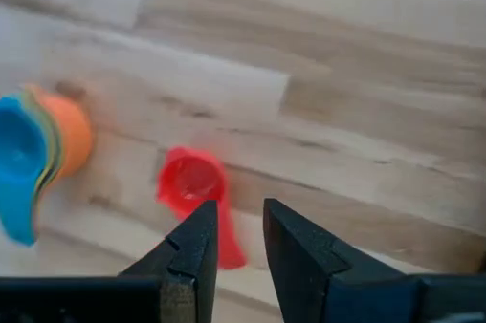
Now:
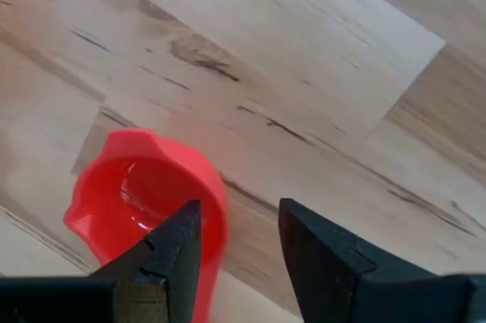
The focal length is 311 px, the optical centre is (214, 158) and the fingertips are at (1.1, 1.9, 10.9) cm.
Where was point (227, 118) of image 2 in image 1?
[214, 135]
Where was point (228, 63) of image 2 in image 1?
[206, 112]
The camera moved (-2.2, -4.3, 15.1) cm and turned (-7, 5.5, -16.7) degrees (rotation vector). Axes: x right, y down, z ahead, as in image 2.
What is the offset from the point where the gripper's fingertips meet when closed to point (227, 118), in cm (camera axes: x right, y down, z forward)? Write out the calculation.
In image 1: (214, 135)
Lens distortion: small
With the camera's turn undone = (214, 135) rotated by (7, -5.5, 16.7) degrees = (197, 93)
Parallax in x = 197 - 227 = -30 px
Pixels from centre = 197 - 214 = -17 px
Depth = (focal length * move right - pixels from centre * move ahead) / parallax = (311 * (-2.2) - (-17) * 15.1) / (-30) = (-684.2 - (-256.7)) / (-30) = -427.5 / (-30) = 14.2 cm
Right of the camera = (x - centre x) * depth / focal length = (227 - 214) * 14.2 / 311 = 0.6 cm
Down from the camera = (y - centre y) * depth / focal length = (118 - 158) * 14.2 / 311 = -1.8 cm
From the fingertips = (right, down, depth) - fingertips = (0.6, -1.8, 14.2) - (1.1, 1.9, 10.9) = (-0.5, -3.7, 3.3) cm
Is that point where the fingertips would close? no
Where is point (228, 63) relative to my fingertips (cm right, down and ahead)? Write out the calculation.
In image 1: (206, 112)
Lens distortion: small
With the camera's turn undone = (206, 112) rotated by (7, -5.5, 16.7) degrees = (195, 68)
Parallax in x = 195 - 228 = -33 px
Pixels from centre = 195 - 214 = -19 px
Depth = (focal length * move right - pixels from centre * move ahead) / parallax = (311 * (-2.2) - (-19) * 15.1) / (-33) = (-684.2 - (-286.9)) / (-33) = -397.3 / (-33) = 12.0 cm
Right of the camera = (x - centre x) * depth / focal length = (228 - 214) * 12.0 / 311 = 0.5 cm
Down from the camera = (y - centre y) * depth / focal length = (63 - 158) * 12.0 / 311 = -3.7 cm
From the fingertips = (right, down, depth) - fingertips = (0.5, -3.7, 12.0) - (1.1, 1.9, 10.9) = (-0.6, -5.6, 1.1) cm
Is that point where the fingertips would close? no
